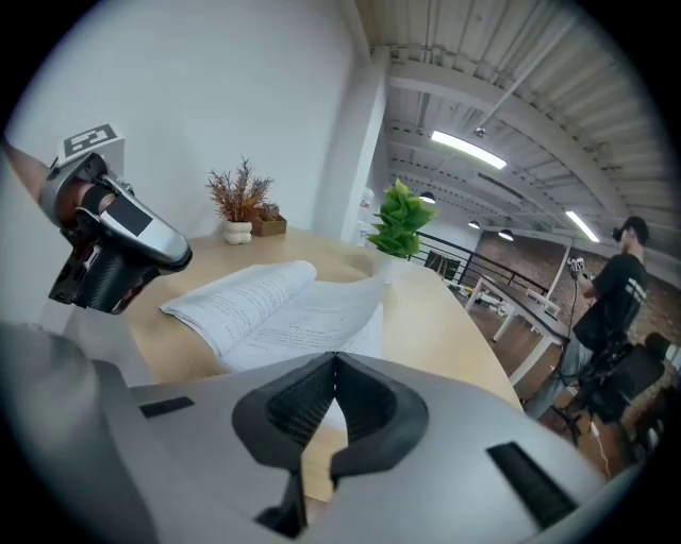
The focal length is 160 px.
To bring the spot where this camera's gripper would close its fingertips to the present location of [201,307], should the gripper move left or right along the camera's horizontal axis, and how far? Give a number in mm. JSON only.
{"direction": "left", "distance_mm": 153}

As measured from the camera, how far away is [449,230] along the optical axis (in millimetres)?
4462

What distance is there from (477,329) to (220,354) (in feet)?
1.807

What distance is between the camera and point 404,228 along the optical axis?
16.11 inches

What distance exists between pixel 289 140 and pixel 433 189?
5137 millimetres

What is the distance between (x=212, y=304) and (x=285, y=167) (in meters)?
0.973

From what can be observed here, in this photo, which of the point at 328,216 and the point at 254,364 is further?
the point at 328,216

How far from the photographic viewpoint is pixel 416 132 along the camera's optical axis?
2.424 metres

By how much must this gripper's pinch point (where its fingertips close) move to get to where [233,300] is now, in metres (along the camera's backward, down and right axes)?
(-0.078, -0.019, -0.127)

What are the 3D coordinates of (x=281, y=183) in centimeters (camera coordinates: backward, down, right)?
(-87.2, -54.8, -34.1)

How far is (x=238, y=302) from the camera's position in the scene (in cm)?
18.7

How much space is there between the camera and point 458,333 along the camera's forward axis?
31.6 cm

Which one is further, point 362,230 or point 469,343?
point 362,230

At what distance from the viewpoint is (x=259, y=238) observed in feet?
2.137

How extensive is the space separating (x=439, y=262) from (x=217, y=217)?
3.380 m

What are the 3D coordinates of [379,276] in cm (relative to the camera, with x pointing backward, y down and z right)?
(-48.6, 1.0, 12.7)

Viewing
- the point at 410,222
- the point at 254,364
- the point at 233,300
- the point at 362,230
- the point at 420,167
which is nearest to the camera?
the point at 254,364

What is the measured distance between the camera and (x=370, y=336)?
0.819 ft

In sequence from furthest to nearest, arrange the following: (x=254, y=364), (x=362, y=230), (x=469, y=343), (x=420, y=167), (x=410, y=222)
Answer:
(x=420, y=167)
(x=362, y=230)
(x=410, y=222)
(x=469, y=343)
(x=254, y=364)

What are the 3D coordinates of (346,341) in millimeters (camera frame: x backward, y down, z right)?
(-226, 100, 12)

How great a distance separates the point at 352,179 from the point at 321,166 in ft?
0.982

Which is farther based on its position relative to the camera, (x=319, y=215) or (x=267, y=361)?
(x=319, y=215)

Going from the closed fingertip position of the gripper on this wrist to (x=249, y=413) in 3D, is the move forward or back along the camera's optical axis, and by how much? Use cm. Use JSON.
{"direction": "back", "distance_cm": 6.4}

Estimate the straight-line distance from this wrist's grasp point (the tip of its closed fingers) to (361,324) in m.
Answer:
0.177

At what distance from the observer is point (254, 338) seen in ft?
0.618

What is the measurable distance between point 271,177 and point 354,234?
1.453m

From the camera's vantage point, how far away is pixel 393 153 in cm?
383.1
